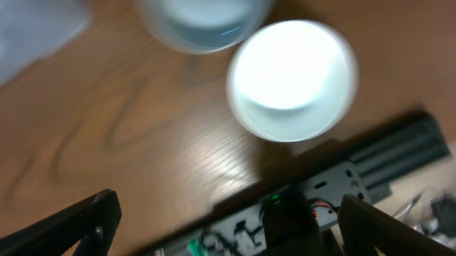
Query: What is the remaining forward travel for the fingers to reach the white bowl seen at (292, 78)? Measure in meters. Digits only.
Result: 0.198
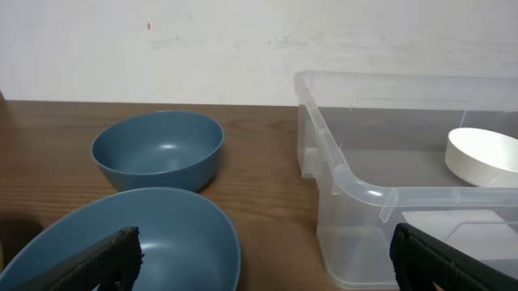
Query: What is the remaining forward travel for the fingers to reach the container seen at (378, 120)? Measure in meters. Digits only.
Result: 0.325
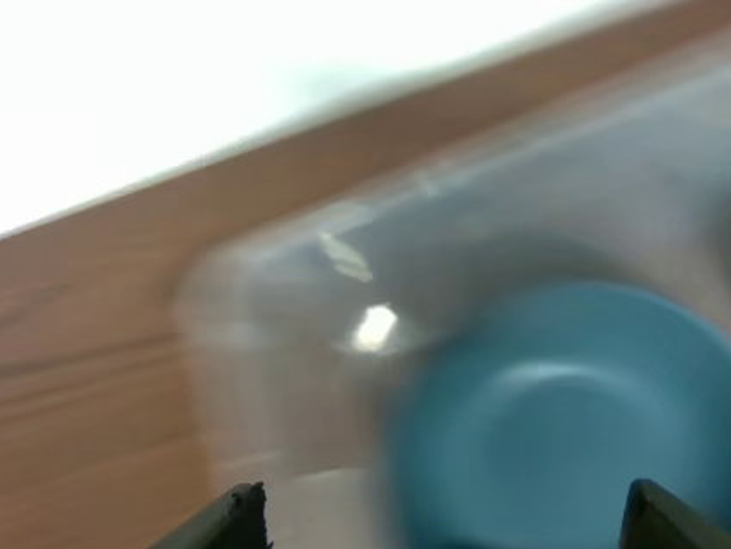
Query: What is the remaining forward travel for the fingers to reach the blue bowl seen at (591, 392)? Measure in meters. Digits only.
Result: 0.212
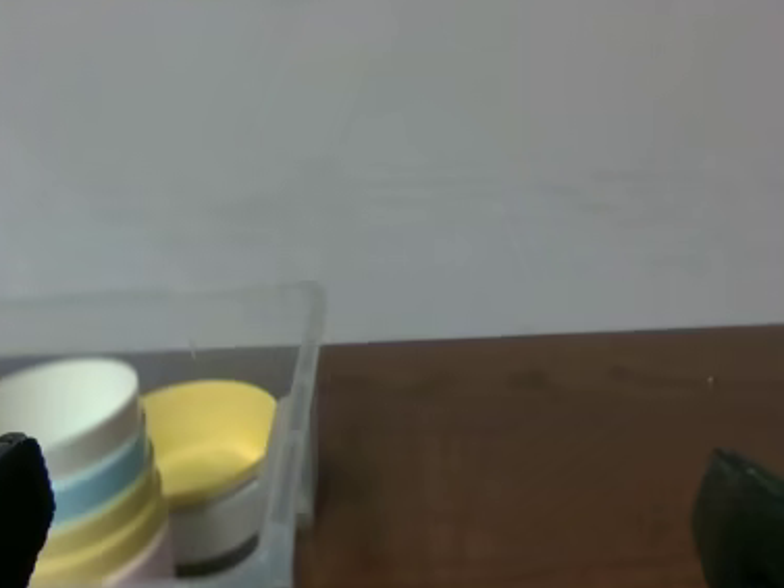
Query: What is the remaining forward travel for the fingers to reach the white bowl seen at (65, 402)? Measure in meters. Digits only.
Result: 0.165
